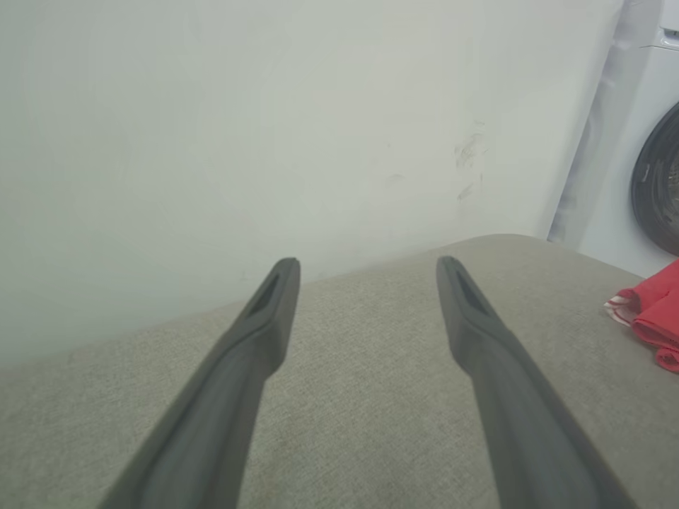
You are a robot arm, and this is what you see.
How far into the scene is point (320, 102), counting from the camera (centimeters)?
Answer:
About 47.2 cm.
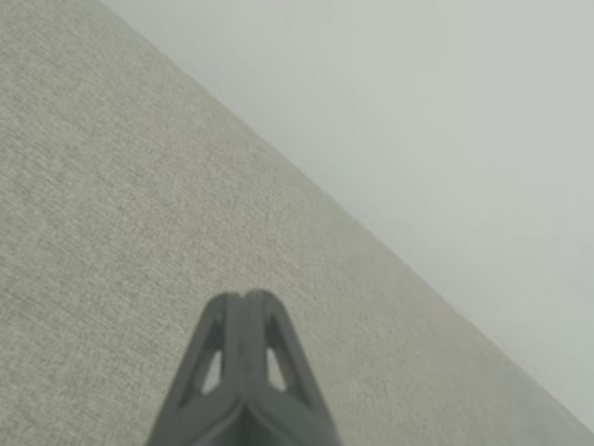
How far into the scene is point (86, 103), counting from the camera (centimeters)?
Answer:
About 31.9 cm.
